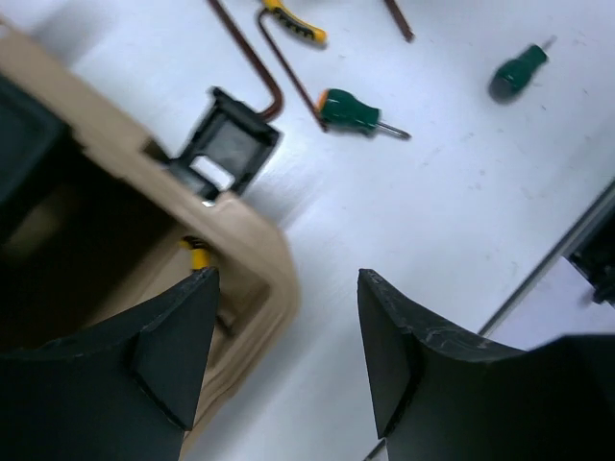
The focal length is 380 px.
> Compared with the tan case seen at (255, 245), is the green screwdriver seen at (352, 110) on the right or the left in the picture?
right
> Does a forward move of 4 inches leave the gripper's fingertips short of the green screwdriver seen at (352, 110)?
yes
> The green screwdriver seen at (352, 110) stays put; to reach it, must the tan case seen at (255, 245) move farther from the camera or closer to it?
farther
